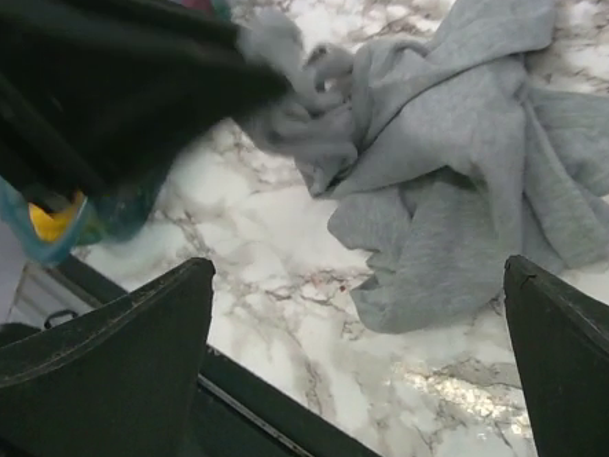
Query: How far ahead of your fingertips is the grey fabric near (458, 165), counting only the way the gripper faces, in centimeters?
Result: 11.7 cm
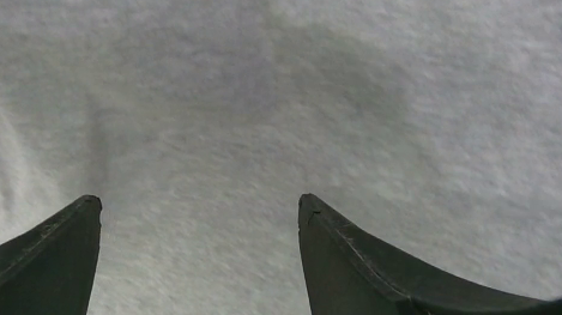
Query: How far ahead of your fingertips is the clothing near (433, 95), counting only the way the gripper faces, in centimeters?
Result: 7.0 cm
